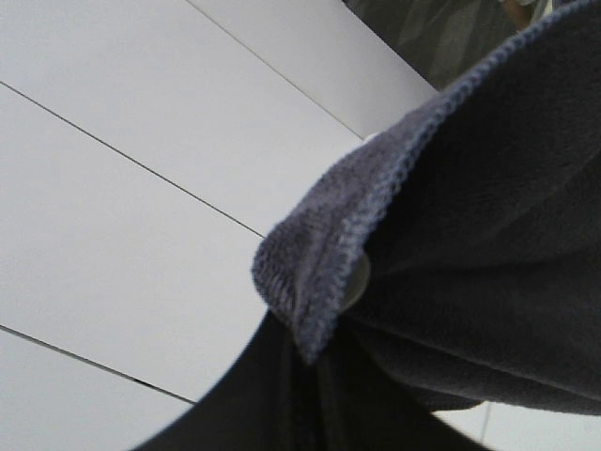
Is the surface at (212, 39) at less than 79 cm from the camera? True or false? False
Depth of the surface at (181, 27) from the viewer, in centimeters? About 106.8 cm
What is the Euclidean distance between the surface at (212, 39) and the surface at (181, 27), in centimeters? About 7.4 cm
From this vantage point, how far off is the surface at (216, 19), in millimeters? About 1111 mm
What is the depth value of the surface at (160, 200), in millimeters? About 937 mm
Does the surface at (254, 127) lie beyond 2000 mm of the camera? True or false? False
